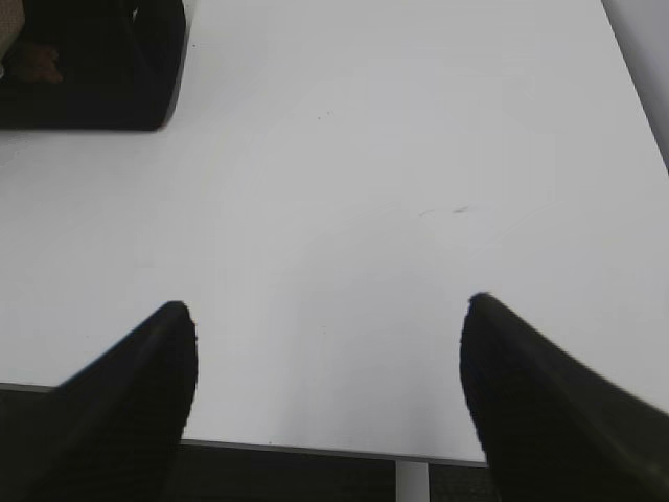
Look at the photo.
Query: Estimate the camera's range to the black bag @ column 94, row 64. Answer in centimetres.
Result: 40 cm.
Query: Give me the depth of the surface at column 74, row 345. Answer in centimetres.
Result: 33 cm.
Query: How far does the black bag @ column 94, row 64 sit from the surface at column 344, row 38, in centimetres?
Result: 22 cm.
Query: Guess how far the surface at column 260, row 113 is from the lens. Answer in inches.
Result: 17 in.
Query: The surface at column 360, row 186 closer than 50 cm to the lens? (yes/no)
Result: Yes.
